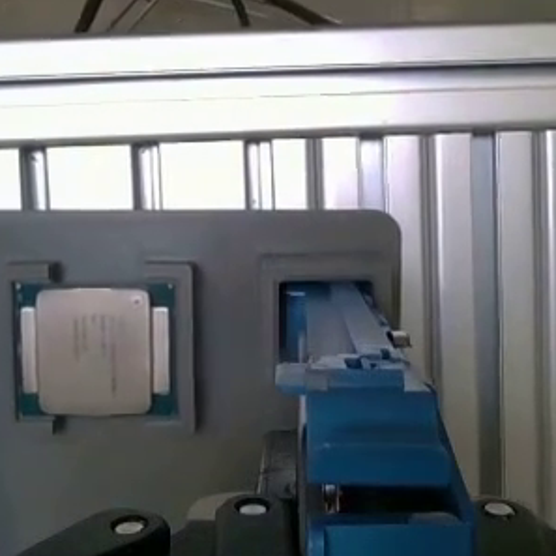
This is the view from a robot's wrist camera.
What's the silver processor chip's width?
My estimate is 3.7 centimetres.

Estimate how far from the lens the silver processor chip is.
Roughly 24.3 centimetres from the viewpoint.

